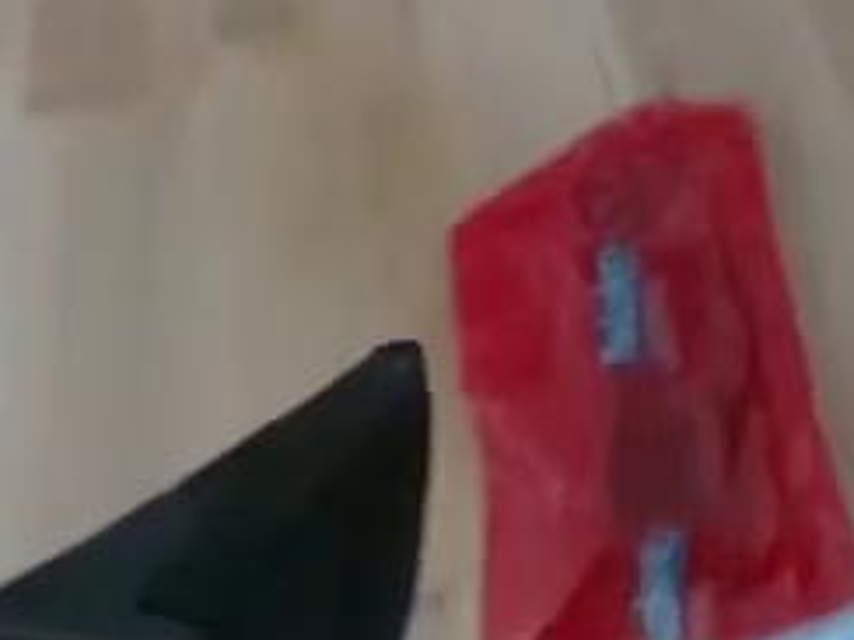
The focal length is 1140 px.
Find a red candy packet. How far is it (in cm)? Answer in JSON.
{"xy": [670, 529], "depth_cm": 18.6}
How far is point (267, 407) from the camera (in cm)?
21.0
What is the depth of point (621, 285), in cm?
21.2
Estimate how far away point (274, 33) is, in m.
0.263
